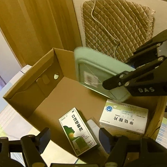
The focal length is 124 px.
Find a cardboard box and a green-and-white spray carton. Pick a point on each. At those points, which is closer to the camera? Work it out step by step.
Cardboard box: at (24, 95), depth: about 33.8 cm
Green-and-white spray carton: at (77, 131), depth: about 28.8 cm
Compare the depths: 28.8 < 33.8
Closer to the camera: green-and-white spray carton
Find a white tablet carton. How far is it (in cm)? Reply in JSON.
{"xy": [124, 118], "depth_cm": 29.5}
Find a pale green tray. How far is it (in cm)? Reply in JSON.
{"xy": [94, 72], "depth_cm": 20.7}
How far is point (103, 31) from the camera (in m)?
0.629
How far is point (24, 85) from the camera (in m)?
0.323
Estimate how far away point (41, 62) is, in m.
0.340
